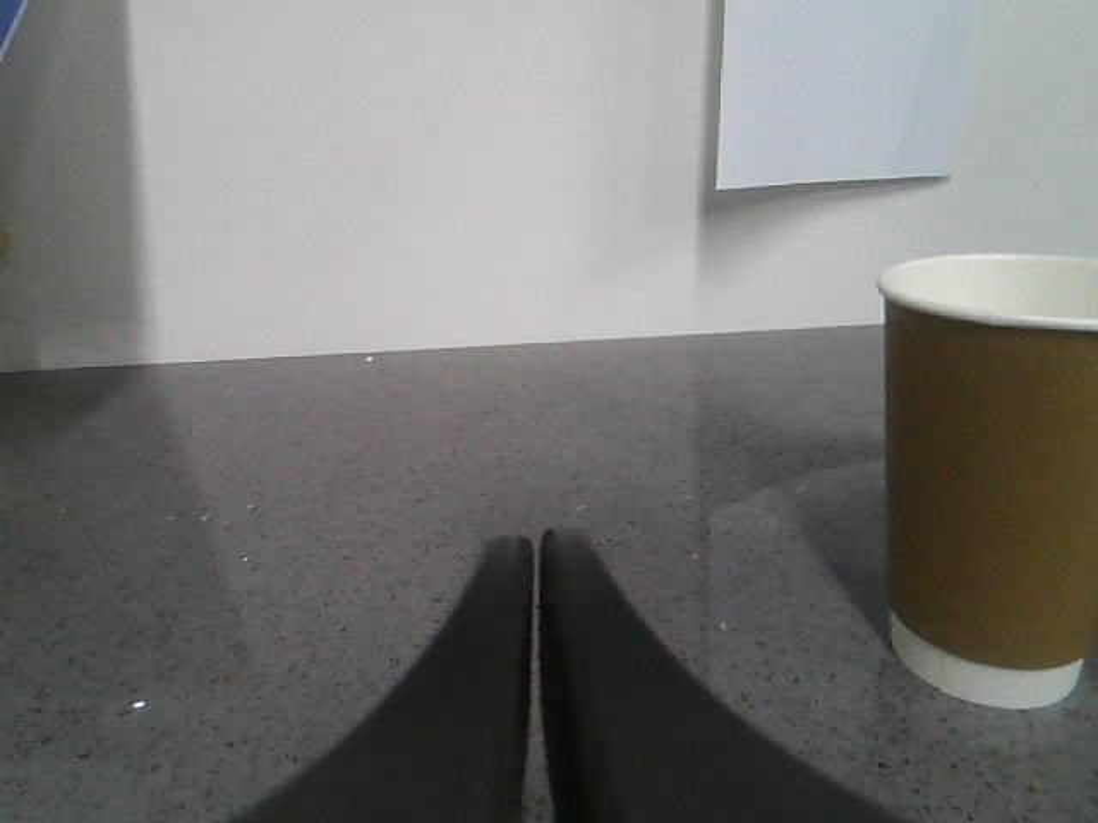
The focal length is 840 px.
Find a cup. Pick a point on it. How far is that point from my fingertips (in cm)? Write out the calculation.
Where the fingertips would meet: pixel (534, 588), depth ~ 12.0 cm
Cup: pixel (987, 498), depth ~ 24.3 cm
Forward = object depth - fingertip depth = 24.3 - 12.0 = 12.3 cm
Right of the fingertips ~ 12.9 cm
Down from the fingertips ~ 0.4 cm
Straight-line distance = sqrt(forward**2 + right**2 + down**2) = sqrt(12.3**2 + 12.9**2 + 0.4**2) = 17.8 cm
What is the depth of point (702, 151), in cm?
63.3
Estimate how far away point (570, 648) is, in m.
0.086
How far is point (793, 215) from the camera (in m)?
0.645
